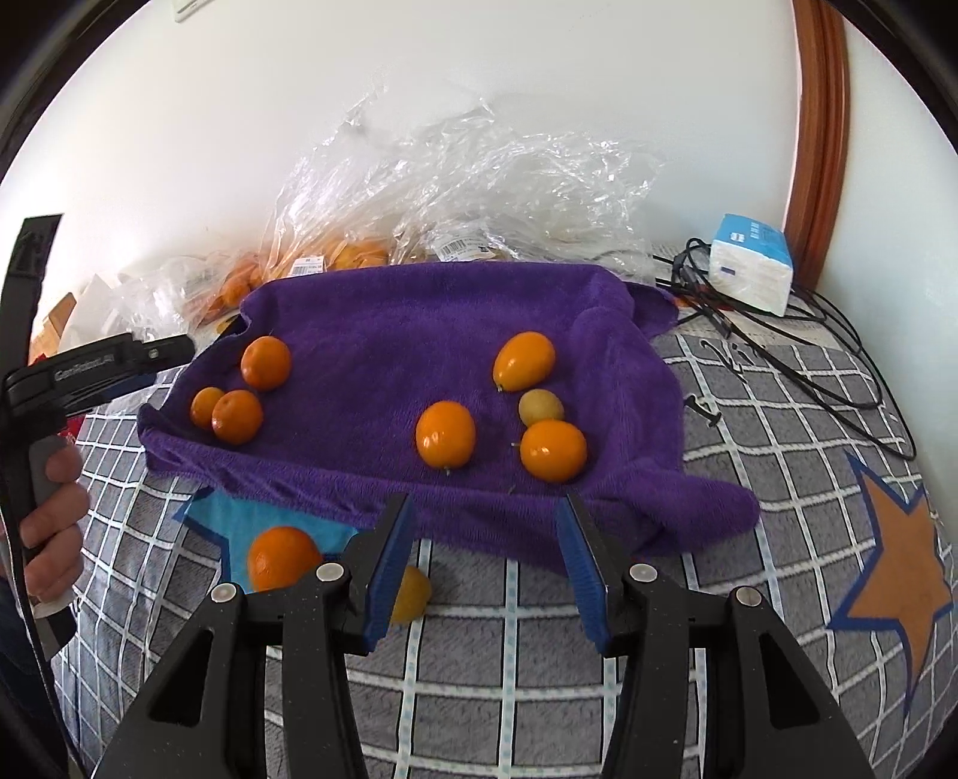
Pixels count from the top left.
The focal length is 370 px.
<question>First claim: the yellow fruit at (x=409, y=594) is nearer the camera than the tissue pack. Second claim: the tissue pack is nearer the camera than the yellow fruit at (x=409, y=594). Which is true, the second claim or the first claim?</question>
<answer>The first claim</answer>
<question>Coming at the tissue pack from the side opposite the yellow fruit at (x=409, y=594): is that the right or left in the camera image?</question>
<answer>Right</answer>
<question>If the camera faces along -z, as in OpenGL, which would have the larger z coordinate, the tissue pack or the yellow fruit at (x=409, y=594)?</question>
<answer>The yellow fruit</answer>
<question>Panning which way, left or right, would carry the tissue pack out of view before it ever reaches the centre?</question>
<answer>Left</answer>
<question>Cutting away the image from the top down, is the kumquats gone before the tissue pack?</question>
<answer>No</answer>
